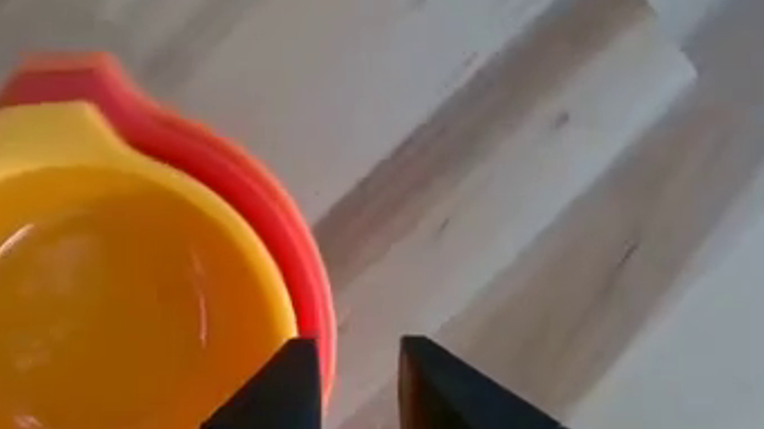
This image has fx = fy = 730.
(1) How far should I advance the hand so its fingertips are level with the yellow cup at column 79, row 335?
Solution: Looks like 3.6 centimetres.
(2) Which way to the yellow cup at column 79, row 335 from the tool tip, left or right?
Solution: Pretty sure it's left.
